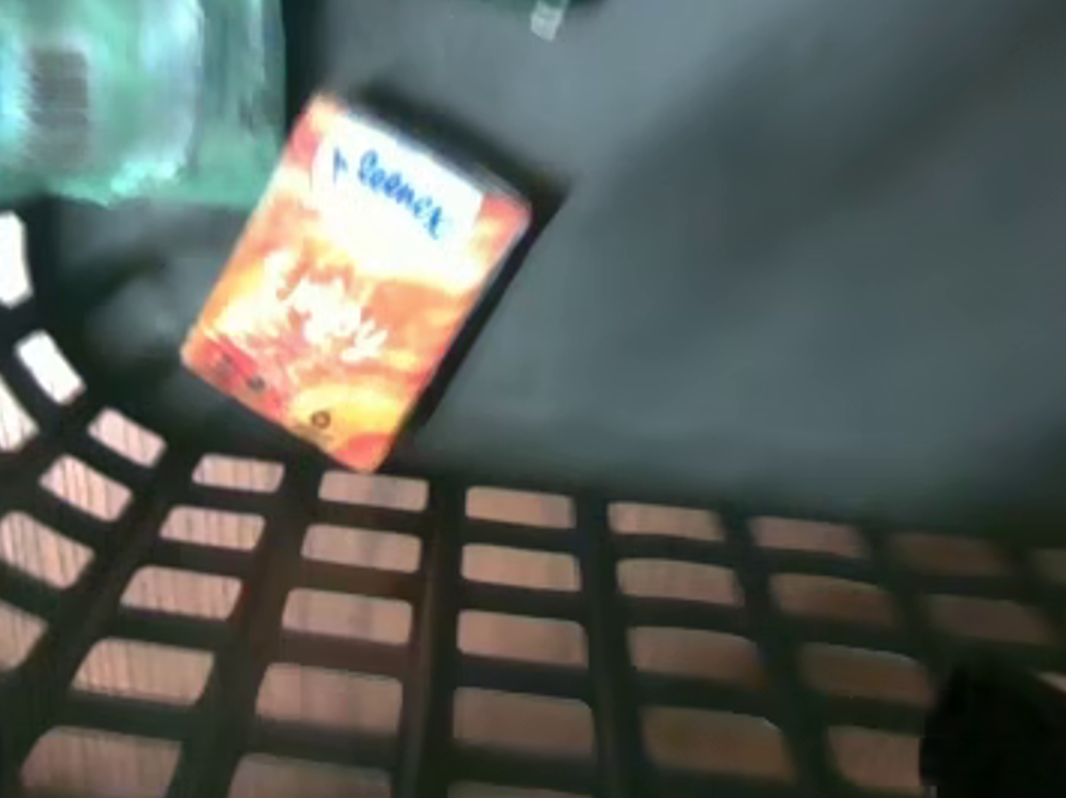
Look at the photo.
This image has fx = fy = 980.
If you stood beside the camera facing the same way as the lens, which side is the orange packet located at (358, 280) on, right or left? Left
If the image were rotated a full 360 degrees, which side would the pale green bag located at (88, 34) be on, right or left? Left
